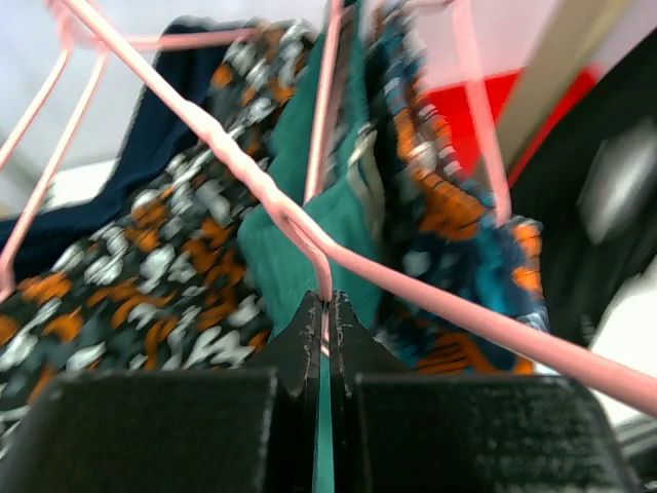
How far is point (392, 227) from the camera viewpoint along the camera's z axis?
36.1cm

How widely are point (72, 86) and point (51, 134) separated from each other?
0.379 feet

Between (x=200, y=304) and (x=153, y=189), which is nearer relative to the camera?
(x=153, y=189)

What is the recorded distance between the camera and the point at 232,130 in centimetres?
33.3

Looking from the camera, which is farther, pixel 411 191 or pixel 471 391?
pixel 411 191

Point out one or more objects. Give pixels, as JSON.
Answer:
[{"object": "pink hanger", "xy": [277, 205]}]

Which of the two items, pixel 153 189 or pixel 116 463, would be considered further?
pixel 153 189

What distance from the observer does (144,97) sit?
1.069ft

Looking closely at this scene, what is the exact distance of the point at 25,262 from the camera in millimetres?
230

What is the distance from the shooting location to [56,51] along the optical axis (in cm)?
58.5

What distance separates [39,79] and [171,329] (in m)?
0.480

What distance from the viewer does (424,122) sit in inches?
12.73

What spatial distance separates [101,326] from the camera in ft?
0.970

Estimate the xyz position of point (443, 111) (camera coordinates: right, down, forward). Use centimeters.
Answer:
(23.6, -27.8, 81.8)

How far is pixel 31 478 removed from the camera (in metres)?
0.029

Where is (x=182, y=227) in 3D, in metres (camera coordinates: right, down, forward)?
(-0.115, -0.015, 0.314)

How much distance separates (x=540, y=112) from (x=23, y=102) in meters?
0.745

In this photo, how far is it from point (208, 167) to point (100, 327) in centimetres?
14.5
